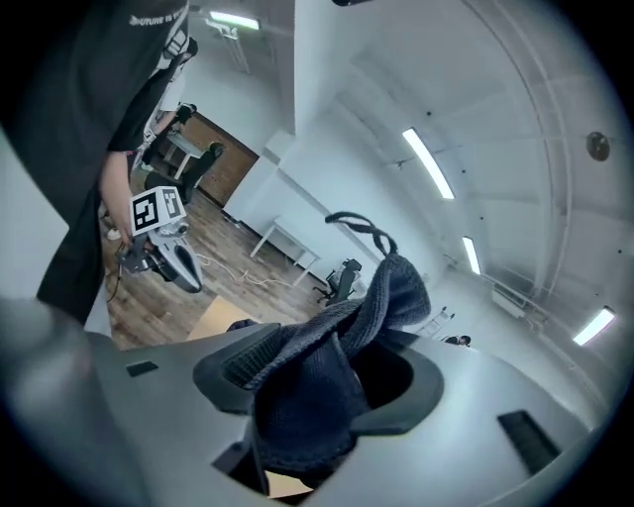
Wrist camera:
### Say how far the point at [198, 144] is from the point at [192, 246]. Answer in m.
2.69 meters

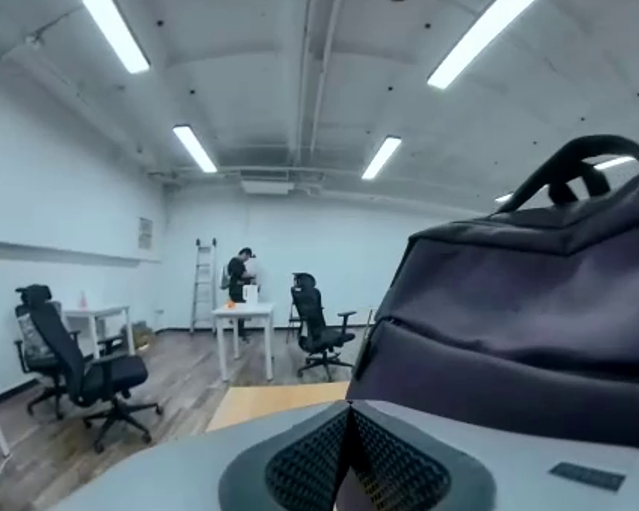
### Say how far the point at [492, 193] is from the point at [165, 434]. Answer in m.
7.26 meters

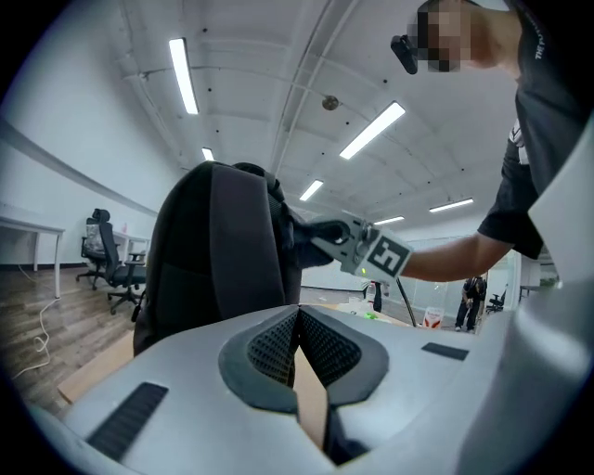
### Say how far the point at [298, 192] is from the point at [320, 224]. Answer in m.
5.03 meters

